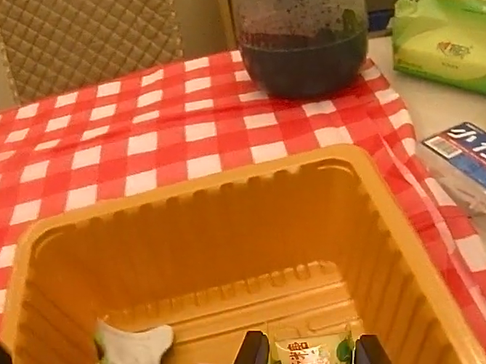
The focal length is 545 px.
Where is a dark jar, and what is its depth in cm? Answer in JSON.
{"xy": [298, 20], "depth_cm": 44.8}
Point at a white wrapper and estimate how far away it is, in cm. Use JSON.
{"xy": [131, 354], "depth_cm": 26.8}
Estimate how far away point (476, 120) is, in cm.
45.7
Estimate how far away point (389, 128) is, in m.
0.444
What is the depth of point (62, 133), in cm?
52.7
